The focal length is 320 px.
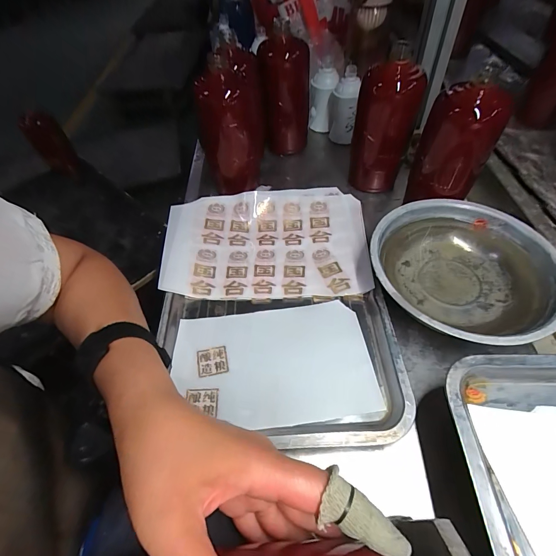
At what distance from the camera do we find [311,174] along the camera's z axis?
1.890 feet

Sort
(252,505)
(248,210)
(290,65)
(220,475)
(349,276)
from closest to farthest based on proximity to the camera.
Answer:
(220,475) < (252,505) < (349,276) < (248,210) < (290,65)

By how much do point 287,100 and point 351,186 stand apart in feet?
0.759

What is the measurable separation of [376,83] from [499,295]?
0.331 metres

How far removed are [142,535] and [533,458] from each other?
0.281m

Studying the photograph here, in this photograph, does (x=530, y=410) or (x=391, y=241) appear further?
(x=391, y=241)

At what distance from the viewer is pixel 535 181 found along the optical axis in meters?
0.486

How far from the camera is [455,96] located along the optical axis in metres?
0.384

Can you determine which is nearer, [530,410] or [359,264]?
[530,410]

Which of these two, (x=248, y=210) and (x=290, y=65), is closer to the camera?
(x=248, y=210)

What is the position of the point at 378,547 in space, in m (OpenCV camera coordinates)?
(0.050, 0.135, 0.158)

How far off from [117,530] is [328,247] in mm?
367

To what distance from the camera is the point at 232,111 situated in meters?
0.440

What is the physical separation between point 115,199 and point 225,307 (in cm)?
68.4

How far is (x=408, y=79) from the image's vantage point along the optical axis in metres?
0.426

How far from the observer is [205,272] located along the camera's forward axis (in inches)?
16.79

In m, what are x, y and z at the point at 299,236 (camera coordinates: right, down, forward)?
(0.031, -0.061, 0.466)

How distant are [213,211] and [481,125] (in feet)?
1.208

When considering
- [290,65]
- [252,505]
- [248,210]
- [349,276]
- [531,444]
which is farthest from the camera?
[290,65]

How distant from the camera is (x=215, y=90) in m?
0.412

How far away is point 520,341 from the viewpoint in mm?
298

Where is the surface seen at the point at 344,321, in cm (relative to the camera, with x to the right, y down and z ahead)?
(7.8, 5.1, 37.2)

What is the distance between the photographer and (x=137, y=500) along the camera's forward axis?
0.505ft
